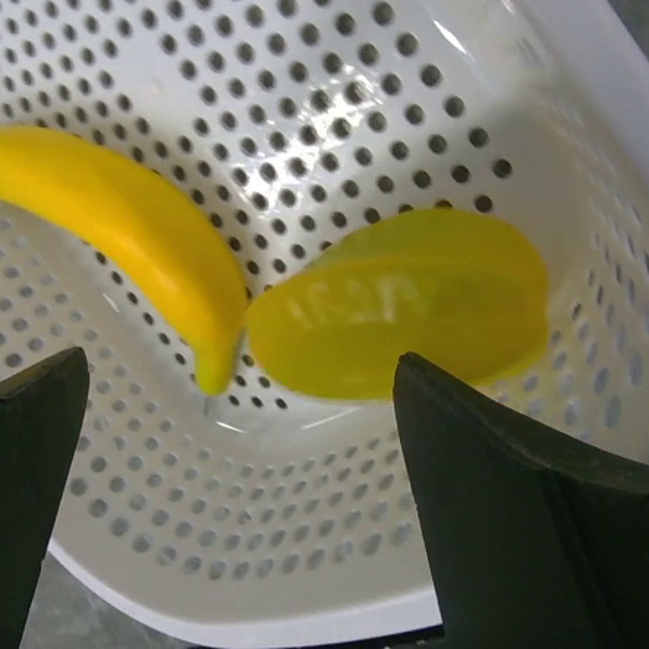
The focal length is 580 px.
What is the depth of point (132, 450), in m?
0.267
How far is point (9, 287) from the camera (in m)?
0.262
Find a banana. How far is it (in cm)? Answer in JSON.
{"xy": [115, 224], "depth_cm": 20.7}
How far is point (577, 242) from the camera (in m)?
0.168
